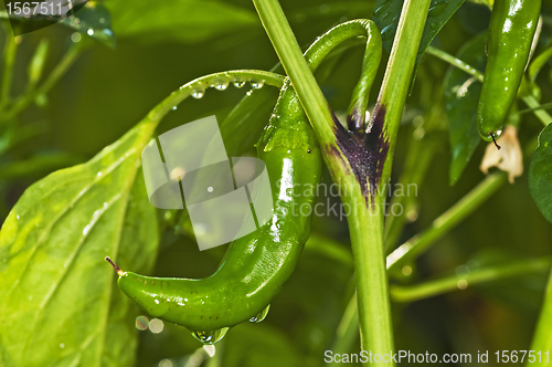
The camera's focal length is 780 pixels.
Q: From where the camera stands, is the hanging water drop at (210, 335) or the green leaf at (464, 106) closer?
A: hanging water drop
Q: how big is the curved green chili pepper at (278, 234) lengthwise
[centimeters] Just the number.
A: 7.8
